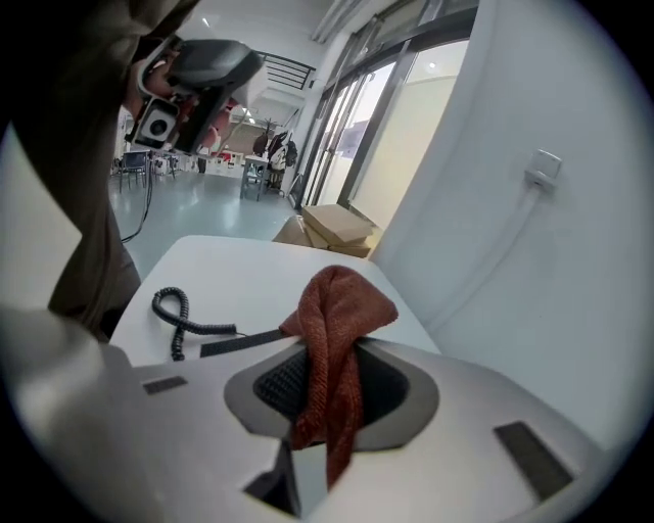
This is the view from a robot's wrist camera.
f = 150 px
Relative to the camera, is point (458,279) nearer than the cloth at pixel (335,312)? Write 1 for yes and 0 for no.
0
Camera-to-point (433,141) range?
382 mm
Find the distance between point (239,145) and the camera.
3219 mm
checking depth order, point (355,373) or point (268,147) nearer the camera?
point (355,373)
depth from camera for point (466,268)
326 mm
Tell me how far into the scene point (347,238) sits, measured from the camera.
527 mm
How distant is the cloth at pixel (335,312) from point (347,238)?
443 mm
